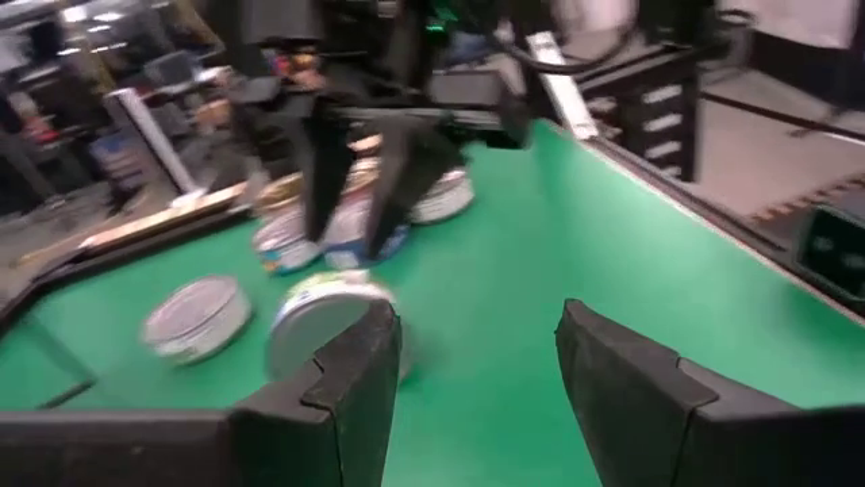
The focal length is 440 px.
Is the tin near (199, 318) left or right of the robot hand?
left

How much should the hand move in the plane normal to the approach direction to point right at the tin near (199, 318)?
Left 20.6 centimeters, then down 12.2 centimeters

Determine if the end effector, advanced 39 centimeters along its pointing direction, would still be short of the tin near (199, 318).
No

